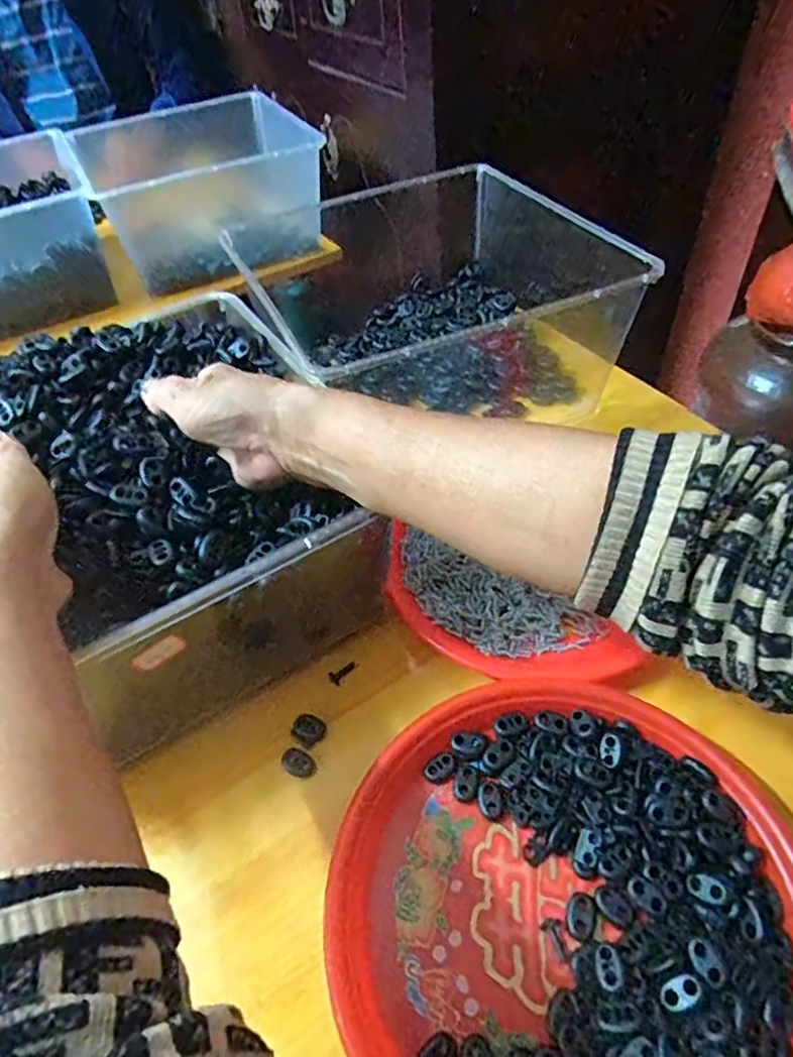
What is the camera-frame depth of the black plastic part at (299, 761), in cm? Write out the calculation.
Edges: (281, 762), (315, 762)
Physical size across the view ≈ 2.2 cm
Apparent size = 315 - 281 = 34 px
Focal length ≈ 620 px
Depth = focal length · physical size / apparent size = 620 · 2.2 / 34 = 40.1 cm
